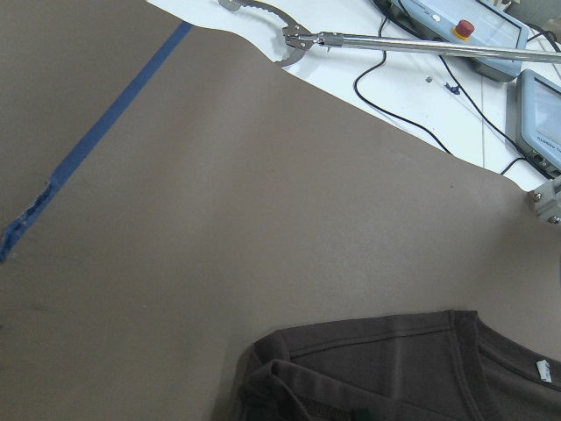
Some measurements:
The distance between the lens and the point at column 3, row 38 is 11.5 inches.
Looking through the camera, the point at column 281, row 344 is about 9.7 inches away.
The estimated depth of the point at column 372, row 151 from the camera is 14.3 inches.
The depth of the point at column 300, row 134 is 13.5 inches.
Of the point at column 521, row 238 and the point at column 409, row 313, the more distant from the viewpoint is the point at column 521, row 238.
